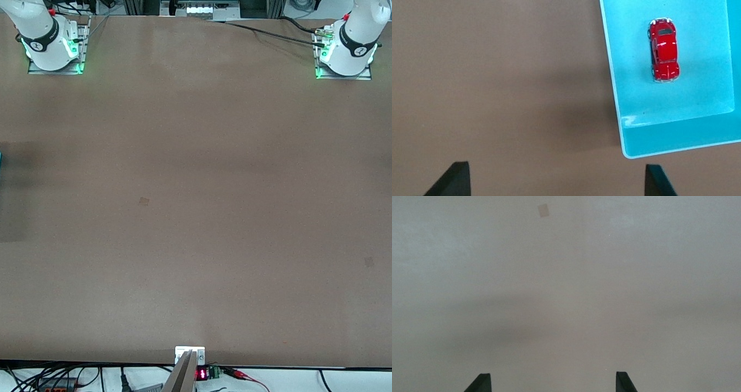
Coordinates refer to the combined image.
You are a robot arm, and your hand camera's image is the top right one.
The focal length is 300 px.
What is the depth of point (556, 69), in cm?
55.3
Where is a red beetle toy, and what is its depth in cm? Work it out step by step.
Position in the image: (663, 51)
Edges: (661, 18), (666, 80)
Span in the image = √((666 - 661)² + (80 - 18)²) = 62 px
True span ≈ 11.0 cm
Distance = focal length × true span / span in the image = 300 × 11.0 / 62 = 53.2 cm
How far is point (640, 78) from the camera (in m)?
0.555
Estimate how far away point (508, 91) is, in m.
0.561
